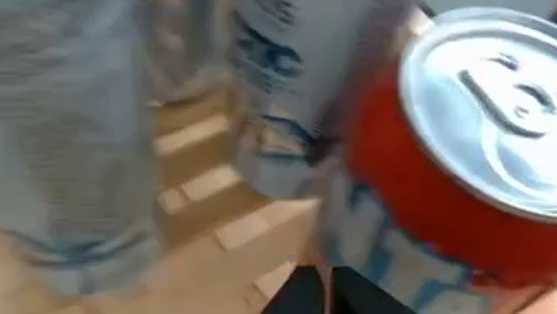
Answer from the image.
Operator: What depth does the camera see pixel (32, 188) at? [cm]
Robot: Close to 12.8 cm.
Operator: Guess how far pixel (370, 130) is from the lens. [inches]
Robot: It's 4.6 in away.
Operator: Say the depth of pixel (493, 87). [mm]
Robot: It's about 110 mm away.
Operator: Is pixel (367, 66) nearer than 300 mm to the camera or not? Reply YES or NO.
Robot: YES
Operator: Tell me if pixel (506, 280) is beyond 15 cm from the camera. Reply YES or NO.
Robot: NO
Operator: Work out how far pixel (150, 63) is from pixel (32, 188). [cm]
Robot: Around 10.6 cm.
